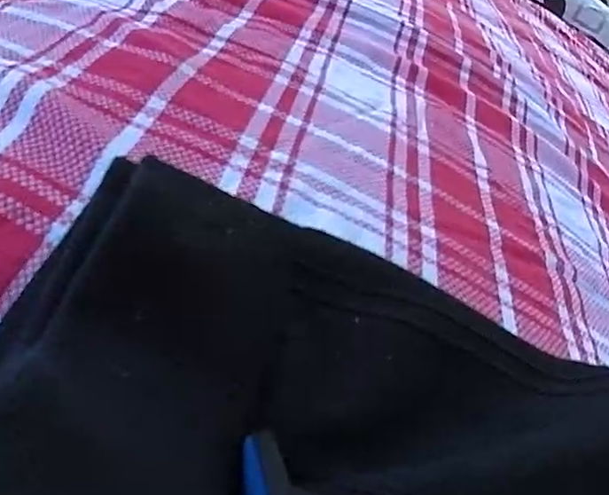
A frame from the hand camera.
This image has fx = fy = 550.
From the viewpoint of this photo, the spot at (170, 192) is 5.7 inches away.
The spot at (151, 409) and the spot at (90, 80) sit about 6.4 inches from each other.
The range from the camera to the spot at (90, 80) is 8.4 inches.
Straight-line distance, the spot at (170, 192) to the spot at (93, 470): 3.2 inches.
